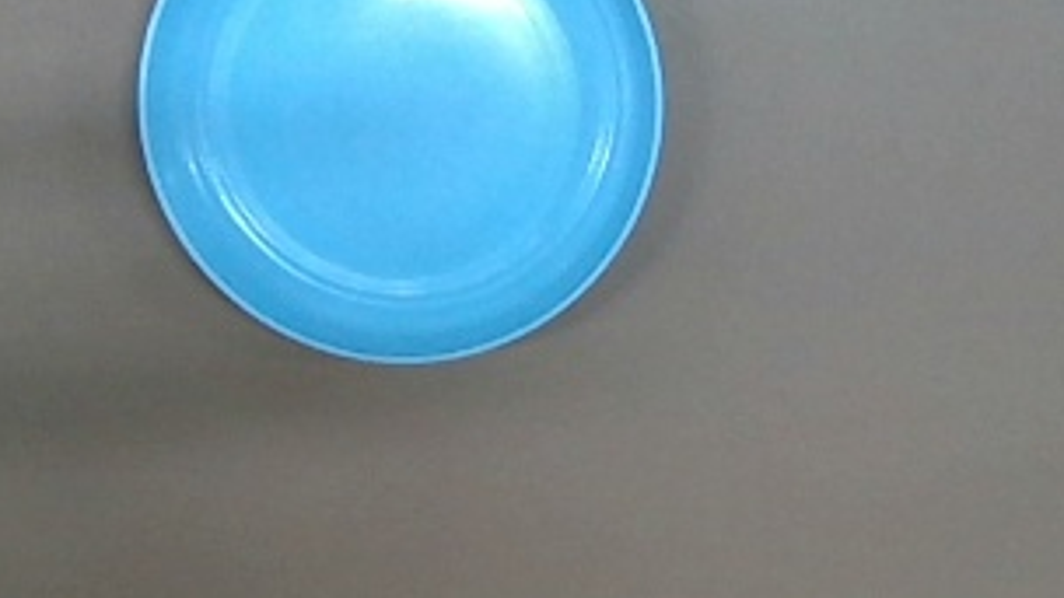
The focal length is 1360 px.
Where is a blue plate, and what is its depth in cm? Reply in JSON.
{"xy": [404, 89], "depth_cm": 52.8}
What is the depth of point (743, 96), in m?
0.54
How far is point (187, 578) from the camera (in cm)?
57.4
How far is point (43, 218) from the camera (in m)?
0.54
